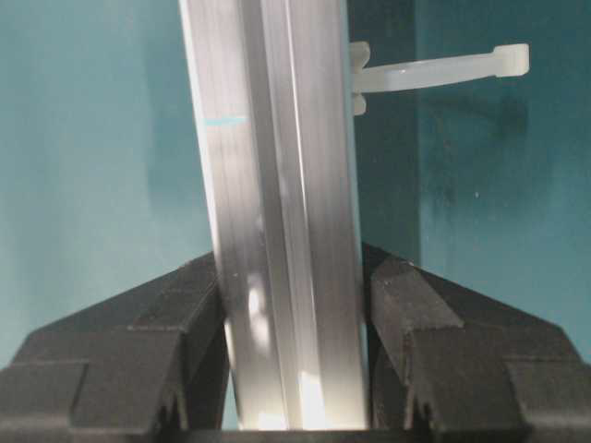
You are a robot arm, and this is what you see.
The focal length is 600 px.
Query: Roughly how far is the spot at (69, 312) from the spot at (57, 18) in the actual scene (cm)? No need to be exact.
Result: From the spot at (69, 312) to the spot at (57, 18) it is 9 centimetres.
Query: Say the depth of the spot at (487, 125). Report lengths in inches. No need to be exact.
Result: The estimated depth of the spot at (487, 125) from the camera is 7 inches.
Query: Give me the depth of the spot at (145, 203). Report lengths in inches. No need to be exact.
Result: Looking through the camera, the spot at (145, 203) is about 7 inches away.
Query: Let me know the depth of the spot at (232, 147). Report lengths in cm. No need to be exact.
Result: The camera sees the spot at (232, 147) at a depth of 12 centimetres.
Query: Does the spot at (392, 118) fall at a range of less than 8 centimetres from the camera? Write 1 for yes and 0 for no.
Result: 0
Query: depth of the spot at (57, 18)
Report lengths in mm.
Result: The spot at (57, 18) appears at a camera distance of 164 millimetres.
